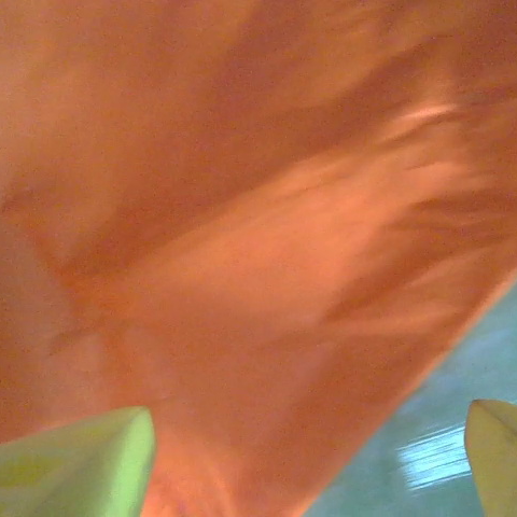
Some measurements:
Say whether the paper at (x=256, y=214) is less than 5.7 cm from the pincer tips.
No
